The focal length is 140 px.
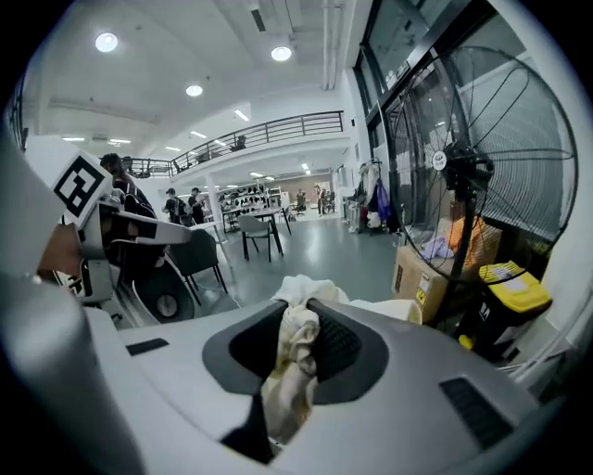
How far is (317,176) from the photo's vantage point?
5.674 m

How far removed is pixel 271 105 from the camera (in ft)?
13.874

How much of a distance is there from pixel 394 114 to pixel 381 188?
56.52 inches

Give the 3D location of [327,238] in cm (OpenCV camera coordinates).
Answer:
(64.6, 19.1, 292.6)

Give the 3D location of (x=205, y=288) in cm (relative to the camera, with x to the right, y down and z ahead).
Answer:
(-125.6, 79.5, 163.0)

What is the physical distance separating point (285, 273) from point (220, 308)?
0.907m

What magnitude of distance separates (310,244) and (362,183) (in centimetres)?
214.4

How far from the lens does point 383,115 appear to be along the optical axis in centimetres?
205.0

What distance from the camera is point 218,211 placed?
205.44 inches

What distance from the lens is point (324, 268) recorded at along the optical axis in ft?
5.877

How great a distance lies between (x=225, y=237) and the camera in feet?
14.438

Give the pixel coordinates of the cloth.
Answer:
(286, 371)

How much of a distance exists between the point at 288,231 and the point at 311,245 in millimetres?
1429

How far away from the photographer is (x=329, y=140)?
4.172m

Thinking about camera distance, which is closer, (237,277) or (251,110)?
(237,277)

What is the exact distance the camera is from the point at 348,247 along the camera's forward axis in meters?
2.338

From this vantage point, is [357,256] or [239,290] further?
[357,256]

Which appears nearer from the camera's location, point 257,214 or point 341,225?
point 257,214
